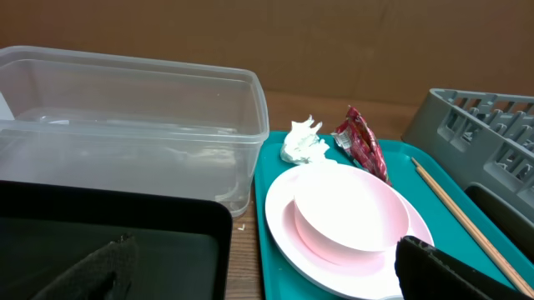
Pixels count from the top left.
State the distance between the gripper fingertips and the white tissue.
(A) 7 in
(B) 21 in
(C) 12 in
C

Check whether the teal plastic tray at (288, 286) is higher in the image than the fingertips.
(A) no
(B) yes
A

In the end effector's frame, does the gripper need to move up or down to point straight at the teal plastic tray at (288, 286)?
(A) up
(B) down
B

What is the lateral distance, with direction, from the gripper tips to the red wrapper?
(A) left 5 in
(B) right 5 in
B

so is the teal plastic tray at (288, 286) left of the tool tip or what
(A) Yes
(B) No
B

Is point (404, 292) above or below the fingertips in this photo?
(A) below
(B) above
A

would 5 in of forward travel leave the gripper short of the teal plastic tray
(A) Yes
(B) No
B

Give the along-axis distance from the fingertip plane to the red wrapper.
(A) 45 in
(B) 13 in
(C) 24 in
B

